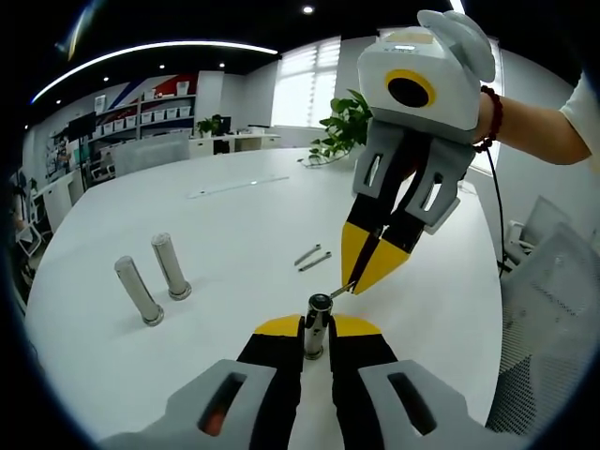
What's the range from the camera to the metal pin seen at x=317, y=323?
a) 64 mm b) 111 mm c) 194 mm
b)
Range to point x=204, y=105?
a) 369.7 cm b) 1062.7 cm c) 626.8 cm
a)
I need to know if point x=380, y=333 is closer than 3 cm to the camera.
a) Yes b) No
b)
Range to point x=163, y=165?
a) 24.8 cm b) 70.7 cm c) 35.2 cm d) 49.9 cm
b)
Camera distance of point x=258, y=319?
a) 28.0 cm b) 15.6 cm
b)
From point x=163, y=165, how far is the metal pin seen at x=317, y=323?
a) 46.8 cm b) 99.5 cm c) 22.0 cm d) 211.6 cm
b)
